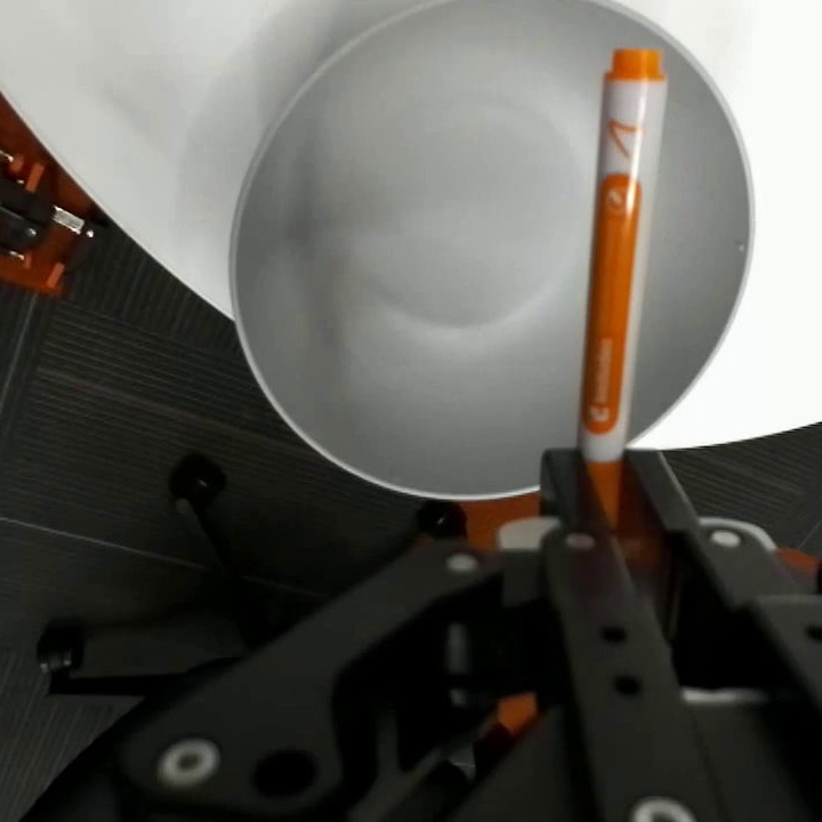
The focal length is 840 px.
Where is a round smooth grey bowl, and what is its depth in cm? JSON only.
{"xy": [409, 270], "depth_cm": 32.6}
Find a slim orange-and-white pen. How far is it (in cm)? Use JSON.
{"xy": [631, 121], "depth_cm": 13.8}
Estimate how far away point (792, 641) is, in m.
0.096
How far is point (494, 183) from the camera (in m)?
0.317
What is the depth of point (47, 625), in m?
1.315
